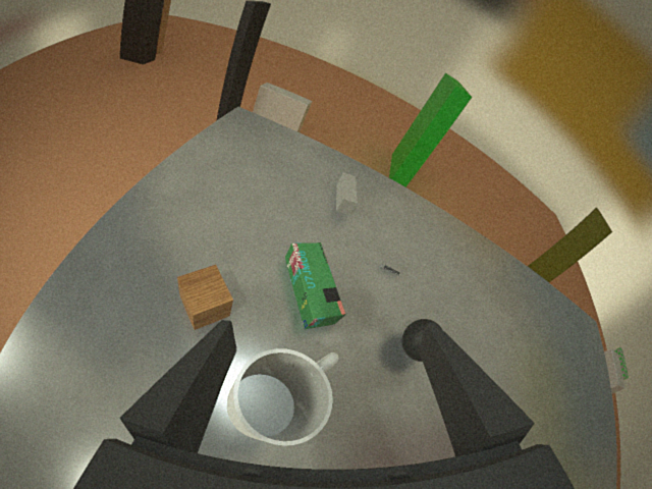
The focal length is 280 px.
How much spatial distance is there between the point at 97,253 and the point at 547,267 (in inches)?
107.89

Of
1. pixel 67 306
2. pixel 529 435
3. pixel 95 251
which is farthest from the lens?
pixel 529 435

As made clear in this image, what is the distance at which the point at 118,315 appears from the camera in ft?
0.76

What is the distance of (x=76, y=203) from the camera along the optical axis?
1014mm

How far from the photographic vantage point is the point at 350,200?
441 millimetres

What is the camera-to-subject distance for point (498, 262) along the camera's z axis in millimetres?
583

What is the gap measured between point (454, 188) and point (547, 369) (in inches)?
98.23

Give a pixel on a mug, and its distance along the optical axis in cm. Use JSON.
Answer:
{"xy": [281, 396], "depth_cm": 25.3}

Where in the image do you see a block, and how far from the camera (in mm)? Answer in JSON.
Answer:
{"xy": [205, 296], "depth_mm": 247}

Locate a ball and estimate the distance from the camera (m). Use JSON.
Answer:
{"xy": [415, 338], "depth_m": 0.312}

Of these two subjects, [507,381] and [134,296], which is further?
[507,381]

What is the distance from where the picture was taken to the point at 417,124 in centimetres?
202.5

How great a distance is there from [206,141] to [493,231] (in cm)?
275.9

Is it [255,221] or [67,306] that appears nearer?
[67,306]

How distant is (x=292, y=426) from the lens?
0.720ft

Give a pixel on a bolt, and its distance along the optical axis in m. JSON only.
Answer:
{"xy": [388, 268], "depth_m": 0.416}

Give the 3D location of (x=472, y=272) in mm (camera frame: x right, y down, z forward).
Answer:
(296, 57, 511)

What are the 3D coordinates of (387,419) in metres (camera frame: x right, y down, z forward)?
(0.072, 0.205, 0.278)

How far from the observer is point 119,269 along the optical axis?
261 mm

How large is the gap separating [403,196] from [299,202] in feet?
0.82

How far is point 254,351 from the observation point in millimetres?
275

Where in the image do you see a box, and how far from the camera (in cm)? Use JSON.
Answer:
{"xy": [314, 285], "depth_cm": 31.6}
